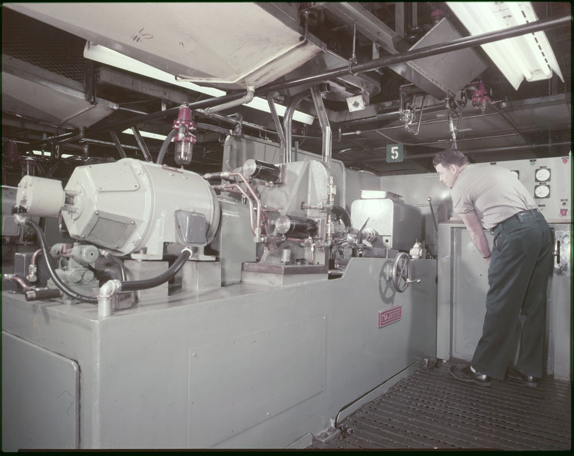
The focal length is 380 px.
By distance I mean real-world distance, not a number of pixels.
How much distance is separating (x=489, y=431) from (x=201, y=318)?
4.45 ft

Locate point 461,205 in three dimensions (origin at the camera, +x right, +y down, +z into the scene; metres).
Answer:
(1.00, -0.13, 2.20)

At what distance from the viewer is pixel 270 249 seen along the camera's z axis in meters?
1.70

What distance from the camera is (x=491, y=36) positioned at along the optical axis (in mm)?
1322

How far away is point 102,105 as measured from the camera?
2.46 metres

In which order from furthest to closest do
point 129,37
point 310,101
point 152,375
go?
point 310,101
point 129,37
point 152,375

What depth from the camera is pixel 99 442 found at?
35.7 inches

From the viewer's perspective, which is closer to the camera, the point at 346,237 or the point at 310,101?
the point at 346,237

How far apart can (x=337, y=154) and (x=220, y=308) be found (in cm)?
386

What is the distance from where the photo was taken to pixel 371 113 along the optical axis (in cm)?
321

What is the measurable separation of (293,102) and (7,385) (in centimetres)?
167

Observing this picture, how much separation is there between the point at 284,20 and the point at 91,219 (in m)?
0.97

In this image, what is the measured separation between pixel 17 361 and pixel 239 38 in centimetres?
133

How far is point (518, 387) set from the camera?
83.0 inches

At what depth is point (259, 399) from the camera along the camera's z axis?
1.32m

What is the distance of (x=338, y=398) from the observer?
1.72 metres

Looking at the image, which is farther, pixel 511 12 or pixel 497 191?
pixel 497 191

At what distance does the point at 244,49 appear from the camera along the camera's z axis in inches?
61.0

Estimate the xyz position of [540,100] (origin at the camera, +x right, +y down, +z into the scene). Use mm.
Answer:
(1908, -957, 2873)

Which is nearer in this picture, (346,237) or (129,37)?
(129,37)

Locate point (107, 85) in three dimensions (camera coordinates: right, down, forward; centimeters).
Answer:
(-115, -92, 245)

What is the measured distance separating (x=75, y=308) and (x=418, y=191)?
3116mm

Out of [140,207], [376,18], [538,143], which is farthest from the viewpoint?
[538,143]
